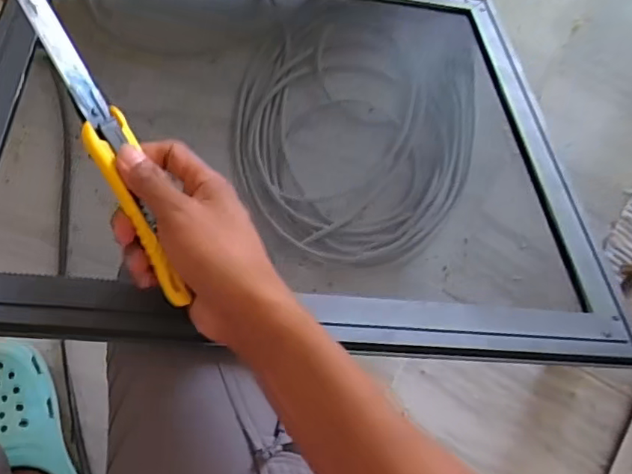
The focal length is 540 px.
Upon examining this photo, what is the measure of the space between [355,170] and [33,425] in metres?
0.47

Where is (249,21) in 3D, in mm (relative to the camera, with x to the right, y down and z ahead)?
(-84, -270, 676)

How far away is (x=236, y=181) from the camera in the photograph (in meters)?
0.68

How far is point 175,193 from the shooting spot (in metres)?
0.30

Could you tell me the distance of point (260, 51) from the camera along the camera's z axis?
67.5cm

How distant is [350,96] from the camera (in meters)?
0.69

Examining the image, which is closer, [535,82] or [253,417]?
[253,417]

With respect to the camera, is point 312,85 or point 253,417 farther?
point 312,85

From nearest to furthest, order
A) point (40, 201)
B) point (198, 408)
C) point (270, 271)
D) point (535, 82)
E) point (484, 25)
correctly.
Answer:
point (270, 271) → point (198, 408) → point (40, 201) → point (484, 25) → point (535, 82)

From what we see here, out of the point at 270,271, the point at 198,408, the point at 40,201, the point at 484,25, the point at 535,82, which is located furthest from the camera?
the point at 535,82

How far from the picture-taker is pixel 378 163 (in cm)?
69.3

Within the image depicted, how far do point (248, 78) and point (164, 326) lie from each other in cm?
39.6

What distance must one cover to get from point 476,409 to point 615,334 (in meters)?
0.29

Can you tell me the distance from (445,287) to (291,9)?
398 mm

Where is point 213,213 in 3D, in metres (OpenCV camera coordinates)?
(-0.058, -0.013, 0.301)

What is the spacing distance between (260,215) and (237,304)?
39.3cm

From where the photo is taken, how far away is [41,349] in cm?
60.2

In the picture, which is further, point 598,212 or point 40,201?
point 598,212

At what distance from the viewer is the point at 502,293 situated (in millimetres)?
705

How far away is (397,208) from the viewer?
68.9 cm

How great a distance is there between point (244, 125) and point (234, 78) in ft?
0.20

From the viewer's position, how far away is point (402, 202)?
690mm

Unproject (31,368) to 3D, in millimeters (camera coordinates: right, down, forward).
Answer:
(-319, 148, 578)
